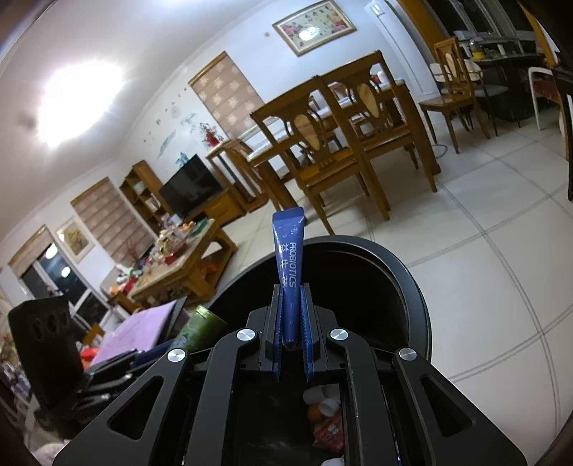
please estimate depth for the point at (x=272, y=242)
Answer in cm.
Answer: Approximately 211.1 centimetres.
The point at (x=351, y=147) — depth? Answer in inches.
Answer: I'd estimate 47.1 inches.
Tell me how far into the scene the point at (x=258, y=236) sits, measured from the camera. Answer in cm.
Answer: 245.6 centimetres or so.
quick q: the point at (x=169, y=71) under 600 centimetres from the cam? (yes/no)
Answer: yes
